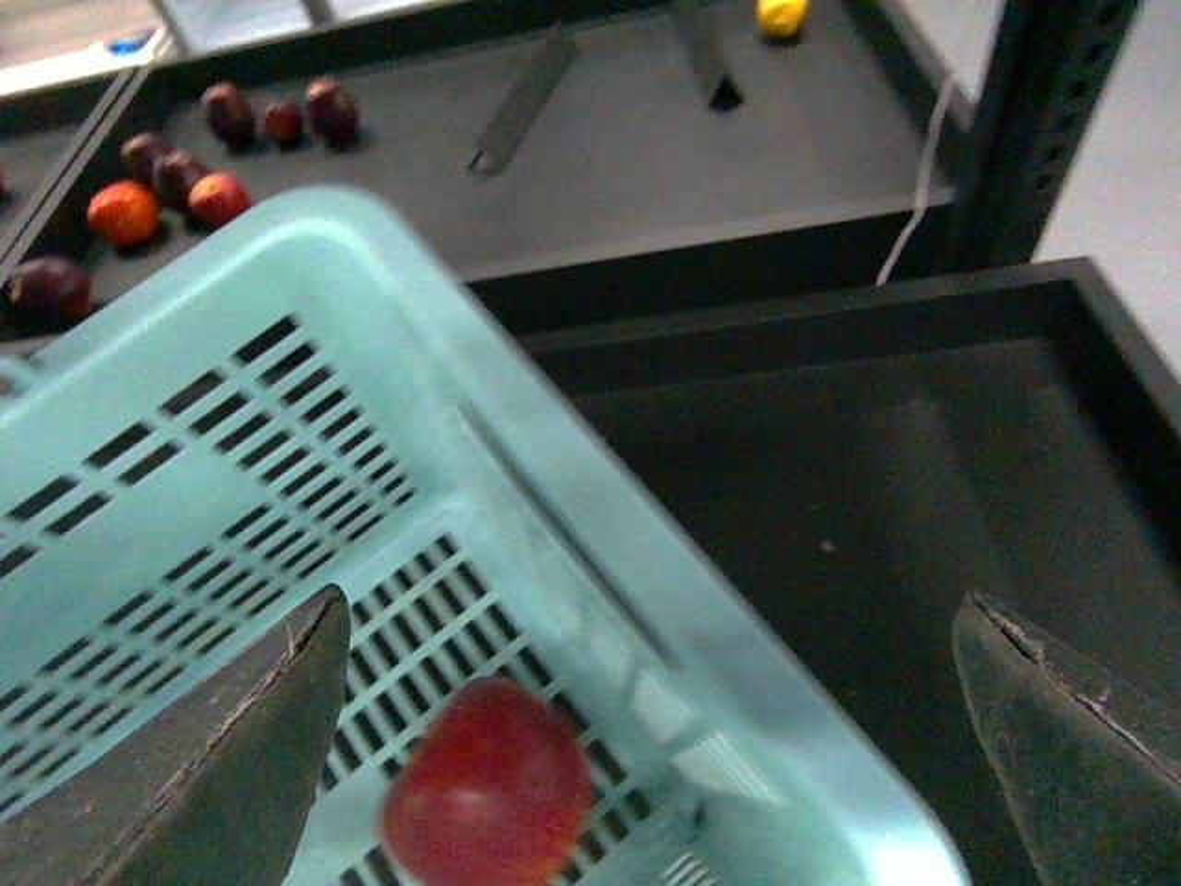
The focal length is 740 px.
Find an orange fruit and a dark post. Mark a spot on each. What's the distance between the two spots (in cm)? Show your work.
Orange fruit: pixel (124, 211), depth ~ 100.2 cm
Dark post: pixel (1043, 113), depth ~ 54.4 cm
Difference across the image ~ 98.3 cm
Depth difference = 100.2 - 54.4 = 45.8 cm
Total distance = sqrt(difference across the image**2 + depth difference**2) = sqrt(98.3**2 + 45.8**2) = 108.4 cm
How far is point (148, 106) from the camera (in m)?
1.22
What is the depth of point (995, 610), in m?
0.10
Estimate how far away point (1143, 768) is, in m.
0.07
